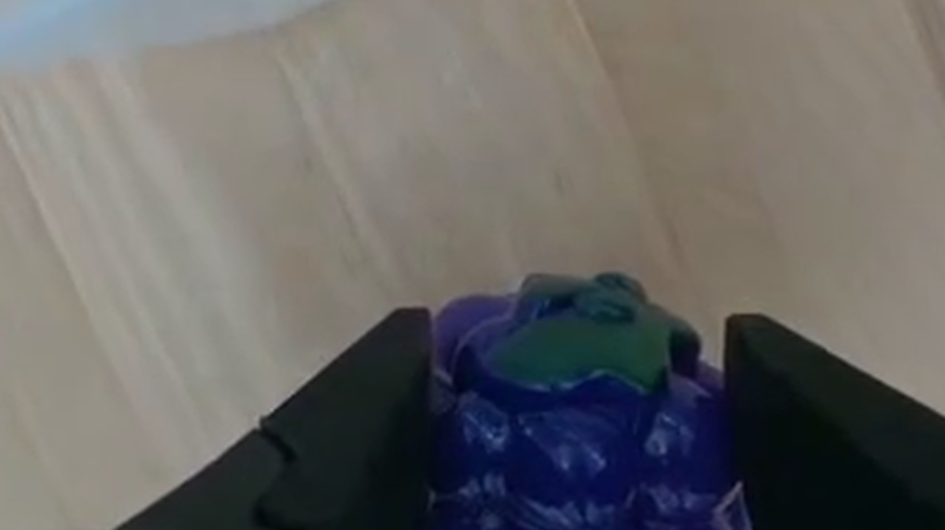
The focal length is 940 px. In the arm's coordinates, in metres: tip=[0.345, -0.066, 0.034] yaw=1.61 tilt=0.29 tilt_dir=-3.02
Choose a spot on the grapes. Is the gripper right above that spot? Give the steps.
Grapes: at (574, 493)
Going straight down, the gripper lands at: (597, 364)
Gap right in the picture ≈ -0.003 m
Gap up in the picture ≈ -0.010 m
Picture right, in the arm's axes = (cos(yaw), sin(yaw)) = (cos(1.61), sin(1.61)) = (-0.039, 0.999)
Picture up, in the arm's axes = (-sin(yaw), cos(yaw)) = (-0.999, -0.039)
Move = gap right · picture right + gap up · picture up = -0.003 · (-0.039, 0.999) + (-0.010) · (-0.999, -0.039) = (0.010, -0.003) m
New position = tip + move = (0.345, -0.066) + (0.010, -0.003) = (0.355, -0.069) m
Length of the move = √(0.010² + (-0.003)²) = 0.010 m
Lined up (within 0.02 m)? 0.010 < 0.02, so yes
